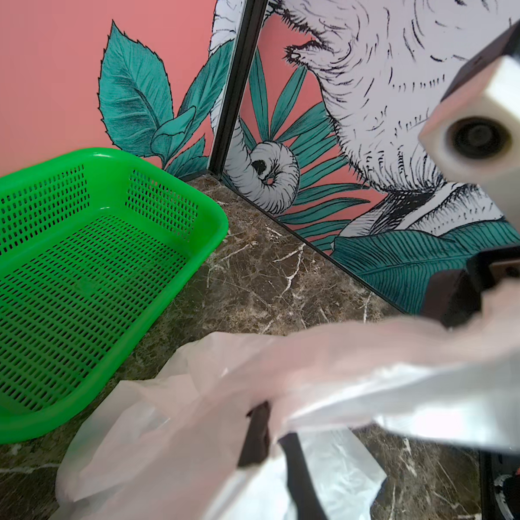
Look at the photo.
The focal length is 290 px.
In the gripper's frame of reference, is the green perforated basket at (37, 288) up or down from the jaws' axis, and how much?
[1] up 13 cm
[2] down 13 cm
2
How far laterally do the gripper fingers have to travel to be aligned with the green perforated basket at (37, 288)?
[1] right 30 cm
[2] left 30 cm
2
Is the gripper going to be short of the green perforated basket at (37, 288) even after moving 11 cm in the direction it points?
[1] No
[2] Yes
2
